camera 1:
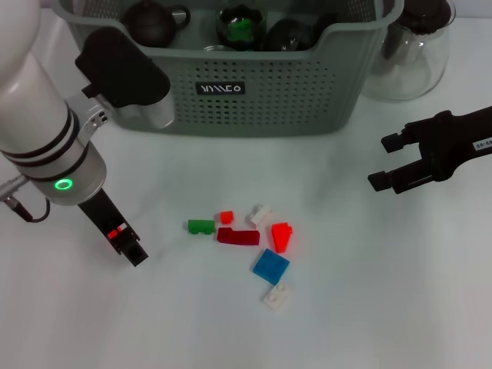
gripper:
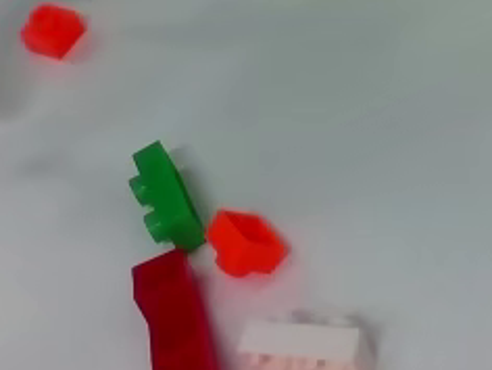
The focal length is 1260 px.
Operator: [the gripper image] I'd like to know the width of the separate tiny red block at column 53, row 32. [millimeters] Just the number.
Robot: 19
